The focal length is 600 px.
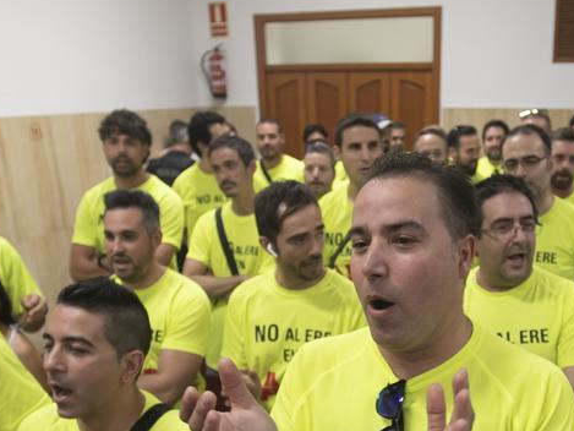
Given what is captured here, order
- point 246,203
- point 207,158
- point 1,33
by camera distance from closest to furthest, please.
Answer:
point 246,203, point 207,158, point 1,33

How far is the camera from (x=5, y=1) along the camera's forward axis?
610 cm

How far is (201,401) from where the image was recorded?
1.14 m

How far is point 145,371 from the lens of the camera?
2550 mm

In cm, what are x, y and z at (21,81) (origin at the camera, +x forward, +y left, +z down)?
(629, 237, -120)

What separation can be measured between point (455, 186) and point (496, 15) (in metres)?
6.74

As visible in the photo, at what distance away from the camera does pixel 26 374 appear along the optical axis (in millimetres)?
1969

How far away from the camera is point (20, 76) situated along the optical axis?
628 centimetres

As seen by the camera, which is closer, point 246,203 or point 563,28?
point 246,203

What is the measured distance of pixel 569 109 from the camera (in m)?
6.84

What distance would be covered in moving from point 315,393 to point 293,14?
24.9 feet

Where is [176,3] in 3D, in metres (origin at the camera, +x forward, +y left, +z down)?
(8.48, 1.31, -2.70)

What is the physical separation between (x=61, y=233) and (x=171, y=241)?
10.5 feet

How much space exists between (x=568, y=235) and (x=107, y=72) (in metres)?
5.81

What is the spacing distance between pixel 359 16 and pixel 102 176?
3679mm

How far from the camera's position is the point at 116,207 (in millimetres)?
2609

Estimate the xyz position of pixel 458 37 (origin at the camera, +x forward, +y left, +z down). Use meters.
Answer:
(7.33, -2.14, -2.16)

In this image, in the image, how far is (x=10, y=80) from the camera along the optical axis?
6.18 m

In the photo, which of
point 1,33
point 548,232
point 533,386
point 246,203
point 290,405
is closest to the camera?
point 533,386

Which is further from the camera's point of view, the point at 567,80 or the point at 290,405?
the point at 567,80

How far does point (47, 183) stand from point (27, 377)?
15.9 feet

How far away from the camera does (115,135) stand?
3.99 m

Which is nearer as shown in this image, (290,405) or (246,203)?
(290,405)
